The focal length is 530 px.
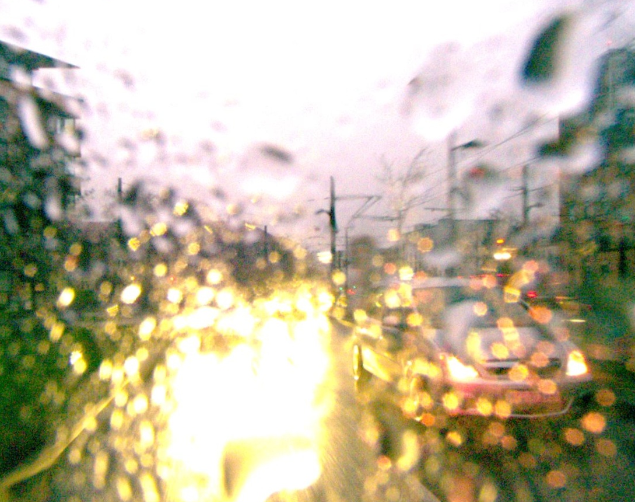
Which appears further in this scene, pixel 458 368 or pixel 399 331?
pixel 399 331

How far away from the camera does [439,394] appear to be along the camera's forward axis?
635 cm

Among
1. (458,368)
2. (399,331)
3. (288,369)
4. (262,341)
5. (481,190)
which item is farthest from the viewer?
(481,190)

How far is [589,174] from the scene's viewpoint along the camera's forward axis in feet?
202

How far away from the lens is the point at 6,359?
10.0 m

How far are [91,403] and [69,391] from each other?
0.90m

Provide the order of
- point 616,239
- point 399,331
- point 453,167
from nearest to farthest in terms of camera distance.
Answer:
1. point 399,331
2. point 453,167
3. point 616,239

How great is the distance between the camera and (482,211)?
108ft

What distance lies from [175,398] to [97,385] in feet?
4.43

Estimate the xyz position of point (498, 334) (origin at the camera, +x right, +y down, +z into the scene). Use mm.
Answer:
(1888, 926, 6248)

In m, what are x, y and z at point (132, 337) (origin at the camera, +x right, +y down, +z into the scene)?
(-5.73, 2.63, 15.48)

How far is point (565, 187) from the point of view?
213 feet

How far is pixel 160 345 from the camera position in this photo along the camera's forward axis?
14.0 m

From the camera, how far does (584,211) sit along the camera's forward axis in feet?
202

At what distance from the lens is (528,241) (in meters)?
32.6

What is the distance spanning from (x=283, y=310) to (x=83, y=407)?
20.2 metres

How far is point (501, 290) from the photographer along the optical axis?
45.8m

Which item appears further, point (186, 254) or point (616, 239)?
point (616, 239)

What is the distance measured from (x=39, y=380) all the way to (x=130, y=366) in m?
2.21

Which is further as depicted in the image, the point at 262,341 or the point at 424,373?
the point at 262,341

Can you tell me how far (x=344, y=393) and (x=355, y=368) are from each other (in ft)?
1.89

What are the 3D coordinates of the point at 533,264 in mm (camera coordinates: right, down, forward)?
(11507, 864, 32455)

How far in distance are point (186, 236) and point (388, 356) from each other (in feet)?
128
